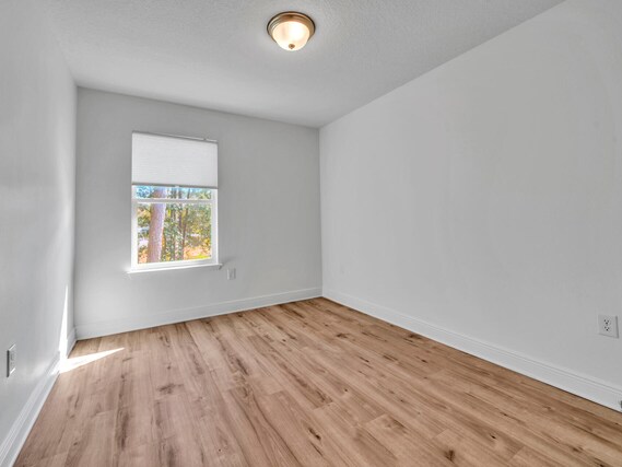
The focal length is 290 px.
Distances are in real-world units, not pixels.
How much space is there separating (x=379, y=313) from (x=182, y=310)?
7.32 feet

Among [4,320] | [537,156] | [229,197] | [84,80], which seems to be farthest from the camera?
[229,197]

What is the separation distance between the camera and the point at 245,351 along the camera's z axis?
98.6 inches

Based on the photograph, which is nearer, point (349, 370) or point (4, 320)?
point (4, 320)

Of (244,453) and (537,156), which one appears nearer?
(244,453)

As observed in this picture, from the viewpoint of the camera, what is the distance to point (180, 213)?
336 centimetres

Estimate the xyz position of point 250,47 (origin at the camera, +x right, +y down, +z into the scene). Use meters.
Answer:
(-0.47, -1.45, 2.28)

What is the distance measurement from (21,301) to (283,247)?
2.75m

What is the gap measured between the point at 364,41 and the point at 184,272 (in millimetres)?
2868

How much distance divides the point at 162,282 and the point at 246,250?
3.33 feet

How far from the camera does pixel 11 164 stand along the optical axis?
54.6 inches

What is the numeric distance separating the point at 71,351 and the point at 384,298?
302 centimetres

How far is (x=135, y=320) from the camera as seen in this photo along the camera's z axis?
3.05 meters

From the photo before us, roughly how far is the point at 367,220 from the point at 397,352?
5.03 ft

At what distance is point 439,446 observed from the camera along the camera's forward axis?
1.43 metres

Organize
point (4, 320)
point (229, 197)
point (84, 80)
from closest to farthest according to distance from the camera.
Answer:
point (4, 320), point (84, 80), point (229, 197)

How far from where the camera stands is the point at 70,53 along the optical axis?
90.1 inches

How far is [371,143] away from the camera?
3407 mm

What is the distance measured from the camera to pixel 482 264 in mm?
2367

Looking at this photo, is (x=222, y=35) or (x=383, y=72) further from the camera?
(x=383, y=72)

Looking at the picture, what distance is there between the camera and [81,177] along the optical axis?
9.26 ft

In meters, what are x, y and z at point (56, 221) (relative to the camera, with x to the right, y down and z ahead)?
(-1.89, -0.09, 2.14)

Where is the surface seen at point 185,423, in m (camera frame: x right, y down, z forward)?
(-0.70, 1.05, 1.61)
